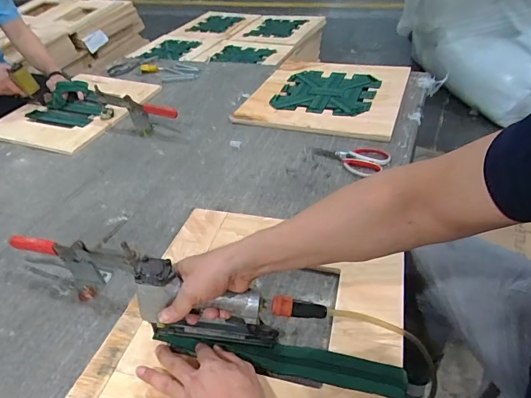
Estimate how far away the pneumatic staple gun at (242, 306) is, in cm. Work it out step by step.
Endpoints: (137, 261), (324, 316)
Real size ≈ 27.1 cm
Size in pixels = √((324 − 137)² + (316 − 261)²) = 195 px
Focal length ≈ 390 px
Distance = focal length × real size / size in pixels = 390 × 27.1 / 195 = 54.2 cm
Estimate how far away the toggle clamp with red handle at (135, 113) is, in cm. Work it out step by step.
Endpoints: (94, 93), (177, 117)
Real size ≈ 24.5 cm
Size in pixels = √((177 − 94)² + (117 − 93)²) = 86 px
Distance = focal length × real size / size in pixels = 390 × 24.5 / 86 = 111.1 cm
